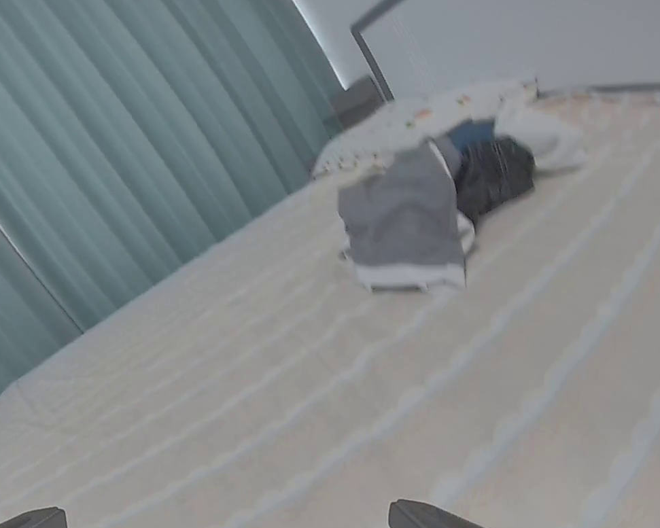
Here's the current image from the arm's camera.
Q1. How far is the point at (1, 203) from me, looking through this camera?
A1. It's roughly 1.11 m from the lens.

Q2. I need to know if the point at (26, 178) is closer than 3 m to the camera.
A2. Yep

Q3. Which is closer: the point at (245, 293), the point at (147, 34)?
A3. The point at (245, 293) is the nearer one.

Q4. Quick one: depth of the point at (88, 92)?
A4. Maybe 1.22 m.

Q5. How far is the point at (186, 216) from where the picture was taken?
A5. The camera is 1.50 m from the point at (186, 216).

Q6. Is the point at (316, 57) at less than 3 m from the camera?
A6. Yep

